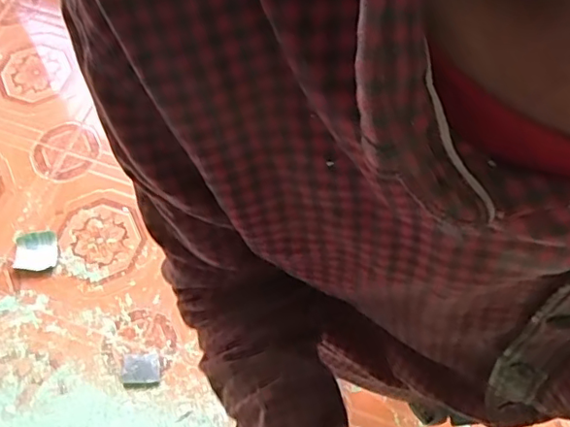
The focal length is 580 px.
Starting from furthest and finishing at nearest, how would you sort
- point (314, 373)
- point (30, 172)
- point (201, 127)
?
point (30, 172)
point (314, 373)
point (201, 127)

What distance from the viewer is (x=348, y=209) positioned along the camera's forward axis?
0.728ft

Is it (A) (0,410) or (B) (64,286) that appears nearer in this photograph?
(A) (0,410)

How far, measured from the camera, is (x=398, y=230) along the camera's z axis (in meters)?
0.222

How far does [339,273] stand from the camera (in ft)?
0.878

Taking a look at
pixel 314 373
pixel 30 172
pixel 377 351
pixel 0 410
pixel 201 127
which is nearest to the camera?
pixel 201 127

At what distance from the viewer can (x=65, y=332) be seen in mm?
1334

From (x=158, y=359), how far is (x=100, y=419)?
17.3cm

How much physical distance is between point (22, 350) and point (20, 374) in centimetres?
5.4

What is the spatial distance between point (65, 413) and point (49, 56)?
105.2cm

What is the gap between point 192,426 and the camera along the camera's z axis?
4.063 ft

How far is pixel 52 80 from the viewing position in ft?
5.484

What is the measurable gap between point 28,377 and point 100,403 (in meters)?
0.181

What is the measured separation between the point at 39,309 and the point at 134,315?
23.2 centimetres

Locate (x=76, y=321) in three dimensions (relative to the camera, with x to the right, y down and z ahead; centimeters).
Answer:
(-49.2, 25.5, 134.2)

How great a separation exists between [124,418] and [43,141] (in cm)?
78.5

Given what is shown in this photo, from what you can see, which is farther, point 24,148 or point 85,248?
point 24,148

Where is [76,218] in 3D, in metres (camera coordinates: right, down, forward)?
(-0.532, 0.013, 1.452)

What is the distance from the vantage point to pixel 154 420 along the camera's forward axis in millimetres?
1241

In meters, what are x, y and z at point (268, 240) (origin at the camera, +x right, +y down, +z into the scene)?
(-0.007, 0.012, 0.253)

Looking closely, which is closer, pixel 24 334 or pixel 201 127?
pixel 201 127

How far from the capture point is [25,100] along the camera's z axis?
161.3 cm

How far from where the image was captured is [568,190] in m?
0.170
